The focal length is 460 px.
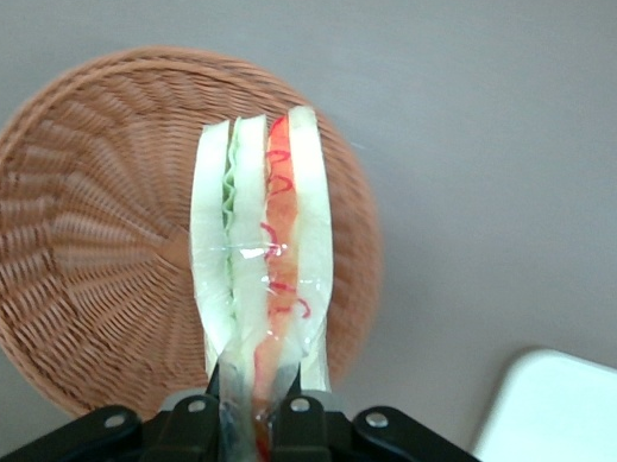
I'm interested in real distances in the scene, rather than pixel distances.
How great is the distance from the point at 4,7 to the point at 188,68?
17.5cm

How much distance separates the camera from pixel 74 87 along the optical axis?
0.298 m

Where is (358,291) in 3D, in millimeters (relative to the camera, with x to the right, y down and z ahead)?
(35, 43, 329)

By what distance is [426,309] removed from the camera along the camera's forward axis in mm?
393

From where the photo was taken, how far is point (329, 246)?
0.161 meters

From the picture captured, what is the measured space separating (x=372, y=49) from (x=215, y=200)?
0.237m

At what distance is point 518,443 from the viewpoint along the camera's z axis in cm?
41.5

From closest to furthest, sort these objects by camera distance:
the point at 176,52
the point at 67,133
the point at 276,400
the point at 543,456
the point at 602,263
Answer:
the point at 276,400 < the point at 176,52 < the point at 67,133 < the point at 602,263 < the point at 543,456

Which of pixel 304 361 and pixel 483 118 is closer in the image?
pixel 304 361

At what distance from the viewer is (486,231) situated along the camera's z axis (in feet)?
1.252

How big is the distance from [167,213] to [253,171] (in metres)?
0.205

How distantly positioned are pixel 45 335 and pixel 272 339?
0.949 feet

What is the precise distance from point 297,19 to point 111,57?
0.141 metres

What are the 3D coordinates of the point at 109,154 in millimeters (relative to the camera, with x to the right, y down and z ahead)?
(-155, -59, 352)

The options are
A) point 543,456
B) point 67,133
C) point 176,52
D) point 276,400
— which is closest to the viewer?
point 276,400

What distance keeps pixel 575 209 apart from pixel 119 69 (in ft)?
1.193

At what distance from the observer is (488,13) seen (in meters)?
0.350

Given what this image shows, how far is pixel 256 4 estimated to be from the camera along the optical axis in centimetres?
34.6

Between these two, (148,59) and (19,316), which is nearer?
(148,59)

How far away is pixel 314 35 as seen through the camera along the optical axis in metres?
0.351

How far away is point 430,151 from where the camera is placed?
14.52 inches

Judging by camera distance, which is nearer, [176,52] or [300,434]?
[300,434]

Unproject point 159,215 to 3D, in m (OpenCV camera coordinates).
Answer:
(-0.118, -0.012, 0.362)
